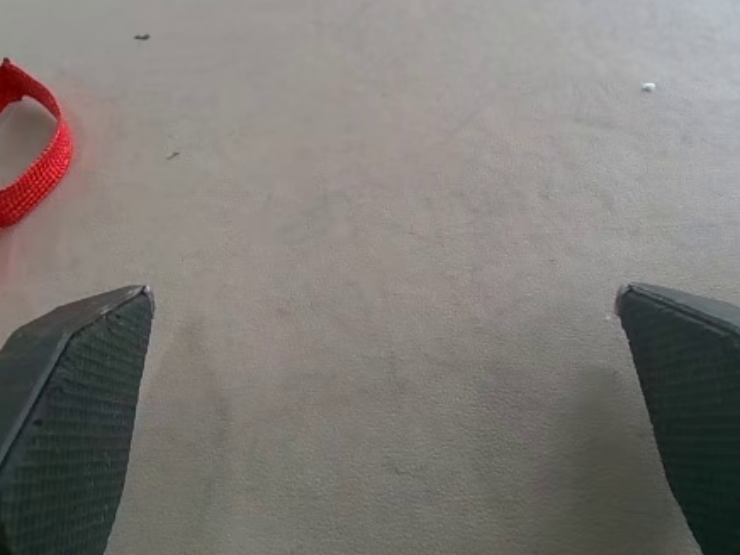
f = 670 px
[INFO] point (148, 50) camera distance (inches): 6
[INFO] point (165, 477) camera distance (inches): 4
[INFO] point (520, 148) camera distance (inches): 5
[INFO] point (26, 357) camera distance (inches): 3
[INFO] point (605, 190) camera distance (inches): 5
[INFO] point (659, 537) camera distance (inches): 4
